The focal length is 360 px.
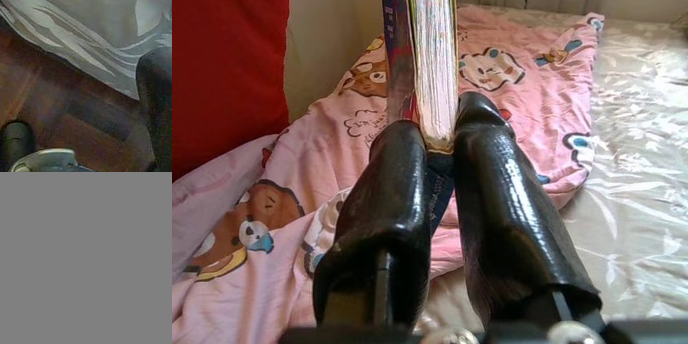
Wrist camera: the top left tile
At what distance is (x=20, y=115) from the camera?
64.2 centimetres

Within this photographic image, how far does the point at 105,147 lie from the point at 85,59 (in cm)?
32.2

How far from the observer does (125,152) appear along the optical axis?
0.684 m

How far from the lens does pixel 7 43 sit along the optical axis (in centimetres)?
63.0

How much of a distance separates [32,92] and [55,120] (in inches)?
2.64

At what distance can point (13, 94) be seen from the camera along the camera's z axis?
0.637m

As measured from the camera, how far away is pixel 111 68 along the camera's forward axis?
377 mm

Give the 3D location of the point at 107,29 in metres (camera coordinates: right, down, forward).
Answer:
(0.018, -0.048, 0.301)

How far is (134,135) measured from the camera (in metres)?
0.688

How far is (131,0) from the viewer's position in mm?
255

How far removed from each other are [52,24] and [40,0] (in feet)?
0.133

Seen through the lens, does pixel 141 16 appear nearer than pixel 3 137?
Yes

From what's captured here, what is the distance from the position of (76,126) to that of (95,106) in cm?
5.0

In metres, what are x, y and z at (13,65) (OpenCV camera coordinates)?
(-0.133, -0.037, 0.635)

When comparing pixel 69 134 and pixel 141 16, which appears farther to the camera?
pixel 69 134

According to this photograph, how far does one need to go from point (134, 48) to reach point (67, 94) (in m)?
0.359

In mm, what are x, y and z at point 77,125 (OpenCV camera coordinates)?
(-18, 72, 665)

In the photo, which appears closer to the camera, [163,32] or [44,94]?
[163,32]

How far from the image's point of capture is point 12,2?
320 mm

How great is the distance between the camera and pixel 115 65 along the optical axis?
366 millimetres

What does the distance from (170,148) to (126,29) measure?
210mm
